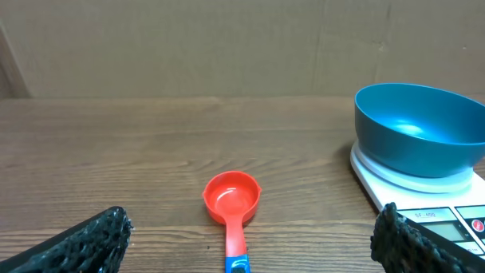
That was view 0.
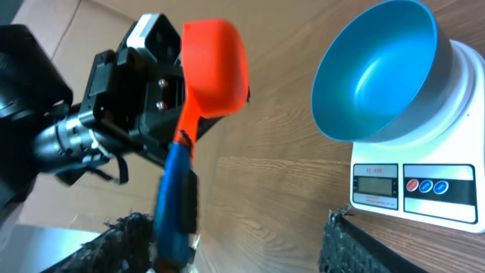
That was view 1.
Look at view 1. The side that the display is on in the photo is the right.
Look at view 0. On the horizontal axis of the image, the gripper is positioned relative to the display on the left.
